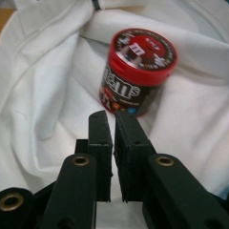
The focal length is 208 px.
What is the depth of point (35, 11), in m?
0.223
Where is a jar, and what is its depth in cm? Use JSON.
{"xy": [136, 72], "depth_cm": 17.8}
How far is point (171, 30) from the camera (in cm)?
22.4
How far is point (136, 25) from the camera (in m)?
0.246
